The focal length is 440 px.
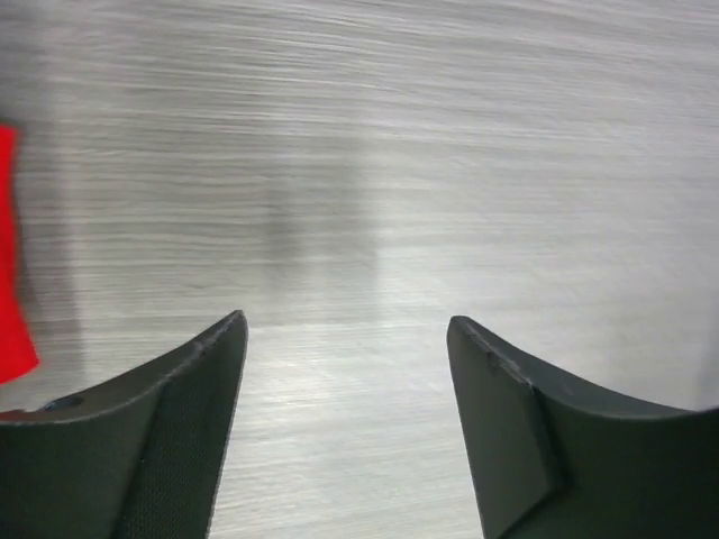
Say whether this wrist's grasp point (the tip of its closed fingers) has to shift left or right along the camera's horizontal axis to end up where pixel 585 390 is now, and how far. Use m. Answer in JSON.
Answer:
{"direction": "right", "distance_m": 0.047}

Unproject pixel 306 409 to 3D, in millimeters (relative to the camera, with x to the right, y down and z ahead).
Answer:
(-30, 75, 239)

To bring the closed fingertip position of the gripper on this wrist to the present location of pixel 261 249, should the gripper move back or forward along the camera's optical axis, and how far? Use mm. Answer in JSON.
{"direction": "forward", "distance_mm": 67}

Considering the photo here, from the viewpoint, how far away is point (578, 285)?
0.266m

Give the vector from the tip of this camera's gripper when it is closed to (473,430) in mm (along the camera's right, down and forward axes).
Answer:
(35, 26, -27)

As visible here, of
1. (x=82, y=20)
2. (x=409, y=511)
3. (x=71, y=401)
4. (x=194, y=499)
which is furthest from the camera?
(x=409, y=511)

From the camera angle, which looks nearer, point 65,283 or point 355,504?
point 65,283

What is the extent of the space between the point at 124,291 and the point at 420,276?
0.485ft

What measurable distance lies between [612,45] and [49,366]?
1.090ft

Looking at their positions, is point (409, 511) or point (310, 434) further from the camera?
point (409, 511)

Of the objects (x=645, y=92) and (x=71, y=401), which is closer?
(x=71, y=401)

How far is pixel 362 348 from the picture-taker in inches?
9.45

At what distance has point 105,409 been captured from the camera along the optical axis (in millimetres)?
73

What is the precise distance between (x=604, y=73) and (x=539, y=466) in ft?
0.789

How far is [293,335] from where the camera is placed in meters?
0.229

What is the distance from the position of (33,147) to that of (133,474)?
0.571ft

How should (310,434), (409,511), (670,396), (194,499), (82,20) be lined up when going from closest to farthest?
(194,499)
(82,20)
(310,434)
(409,511)
(670,396)

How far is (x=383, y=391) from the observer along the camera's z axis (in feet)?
0.815

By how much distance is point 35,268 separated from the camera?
0.638ft

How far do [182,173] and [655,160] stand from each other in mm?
266

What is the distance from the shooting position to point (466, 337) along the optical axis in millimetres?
129

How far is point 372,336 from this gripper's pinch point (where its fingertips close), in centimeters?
9.3

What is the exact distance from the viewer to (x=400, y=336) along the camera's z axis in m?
0.244

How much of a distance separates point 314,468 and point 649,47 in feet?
0.996

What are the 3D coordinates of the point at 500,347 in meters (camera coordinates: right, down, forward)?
(0.035, 0.019, 0.112)

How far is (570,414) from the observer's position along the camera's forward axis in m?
0.069

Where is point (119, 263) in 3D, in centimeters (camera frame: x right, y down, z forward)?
(-11.1, -0.4, 20.2)
